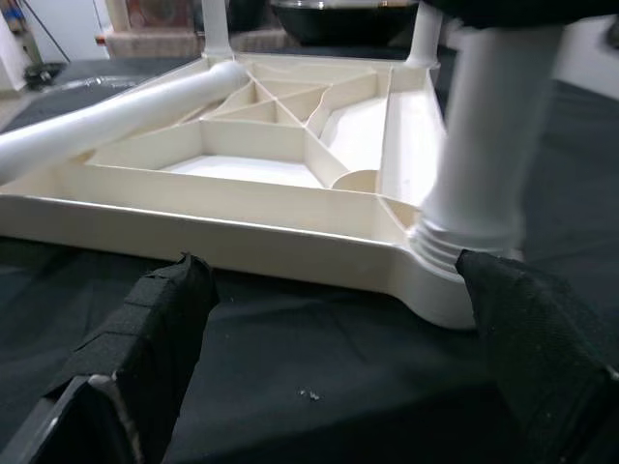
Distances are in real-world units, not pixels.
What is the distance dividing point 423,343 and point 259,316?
7.9 cm

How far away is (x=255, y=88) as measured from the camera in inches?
17.02

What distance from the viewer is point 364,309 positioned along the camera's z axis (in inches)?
7.84

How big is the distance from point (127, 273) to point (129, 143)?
11.5 centimetres

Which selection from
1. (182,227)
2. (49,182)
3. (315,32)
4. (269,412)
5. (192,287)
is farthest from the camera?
(315,32)

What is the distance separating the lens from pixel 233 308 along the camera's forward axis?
0.654ft

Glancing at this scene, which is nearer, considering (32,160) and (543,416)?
(543,416)

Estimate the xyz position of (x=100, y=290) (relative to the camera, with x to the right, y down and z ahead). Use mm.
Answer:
(-116, 31, 212)

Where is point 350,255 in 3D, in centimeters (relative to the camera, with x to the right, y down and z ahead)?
(1.7, 1.1, 18.6)

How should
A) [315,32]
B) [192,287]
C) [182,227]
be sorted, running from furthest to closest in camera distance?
[315,32] → [182,227] → [192,287]

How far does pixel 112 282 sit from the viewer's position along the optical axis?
8.51 inches

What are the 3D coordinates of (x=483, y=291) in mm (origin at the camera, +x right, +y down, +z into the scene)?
(40, 14, 93)

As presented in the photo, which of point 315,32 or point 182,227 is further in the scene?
point 315,32

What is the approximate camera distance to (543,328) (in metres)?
0.071

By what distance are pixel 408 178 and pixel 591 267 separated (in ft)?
0.438

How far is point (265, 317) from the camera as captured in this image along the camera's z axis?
7.67 inches

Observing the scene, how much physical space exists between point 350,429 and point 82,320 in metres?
0.140

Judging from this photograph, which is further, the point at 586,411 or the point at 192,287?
the point at 192,287

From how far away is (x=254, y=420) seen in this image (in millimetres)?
154

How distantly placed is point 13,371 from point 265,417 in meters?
0.114

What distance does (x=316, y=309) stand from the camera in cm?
19.9

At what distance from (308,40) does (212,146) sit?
2.200ft

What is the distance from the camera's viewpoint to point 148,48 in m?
1.013
